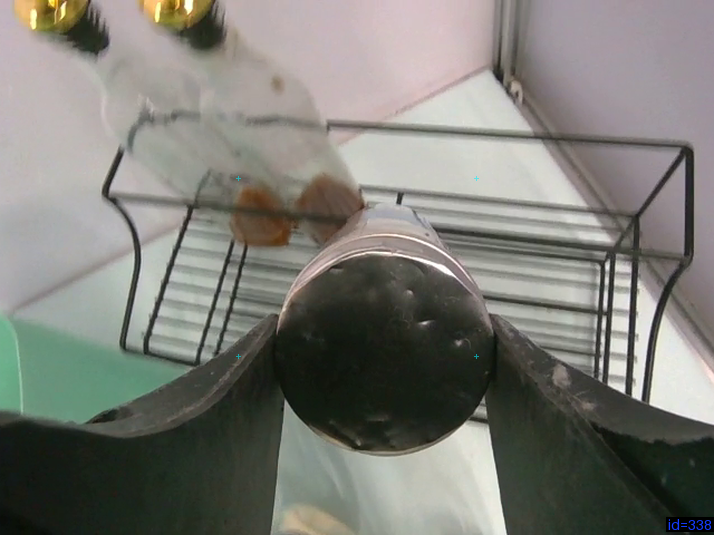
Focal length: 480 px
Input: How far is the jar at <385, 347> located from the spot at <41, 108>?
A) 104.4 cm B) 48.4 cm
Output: B
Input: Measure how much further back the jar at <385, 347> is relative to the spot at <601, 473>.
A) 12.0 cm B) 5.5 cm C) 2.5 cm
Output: B
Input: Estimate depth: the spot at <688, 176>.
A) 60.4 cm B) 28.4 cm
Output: B
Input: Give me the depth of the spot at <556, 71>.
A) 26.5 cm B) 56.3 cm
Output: B
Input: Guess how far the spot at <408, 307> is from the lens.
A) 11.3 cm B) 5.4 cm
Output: A
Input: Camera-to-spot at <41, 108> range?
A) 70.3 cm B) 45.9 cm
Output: B
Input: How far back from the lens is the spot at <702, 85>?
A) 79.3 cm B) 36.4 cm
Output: B
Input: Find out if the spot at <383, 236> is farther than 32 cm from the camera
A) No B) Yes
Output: A
